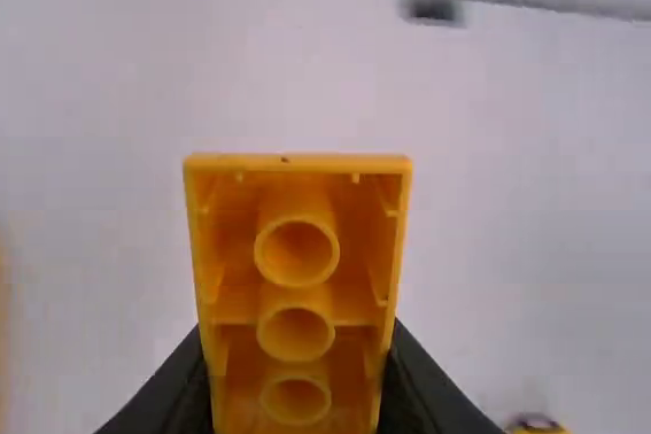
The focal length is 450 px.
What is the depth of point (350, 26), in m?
0.393
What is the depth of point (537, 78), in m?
0.450
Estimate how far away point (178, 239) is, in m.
0.308
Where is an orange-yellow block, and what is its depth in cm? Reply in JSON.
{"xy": [297, 235], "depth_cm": 7.8}
